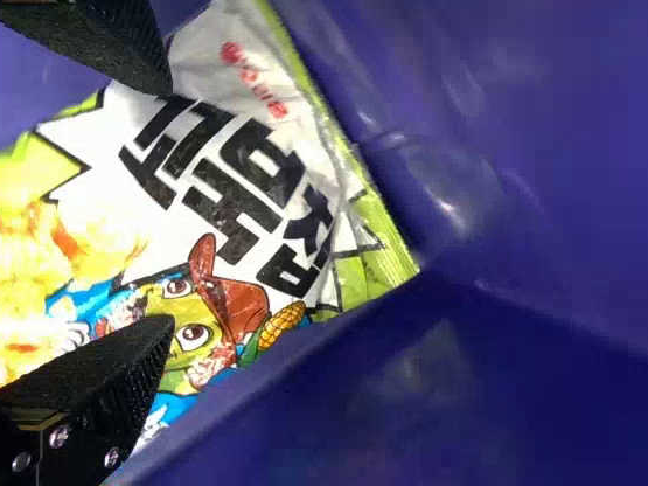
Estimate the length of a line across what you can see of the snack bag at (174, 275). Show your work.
Physical size ≈ 13.8 cm
Edges: (70, 109), (234, 370)
Apparent size = √((234 − 70)² + (370 − 109)²) = 308 px
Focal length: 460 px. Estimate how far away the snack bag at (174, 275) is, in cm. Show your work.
Distance from the camera = focal length × physical size / apparent size = 460 × 13.8 / 308 = 20.6 cm
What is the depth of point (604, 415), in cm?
14.2
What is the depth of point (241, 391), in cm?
23.9
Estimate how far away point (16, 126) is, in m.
0.213
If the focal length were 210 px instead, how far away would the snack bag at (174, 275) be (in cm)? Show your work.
Distance from the camera = focal length × physical size / apparent size = 210 × 13.8 / 308 = 9.4 cm
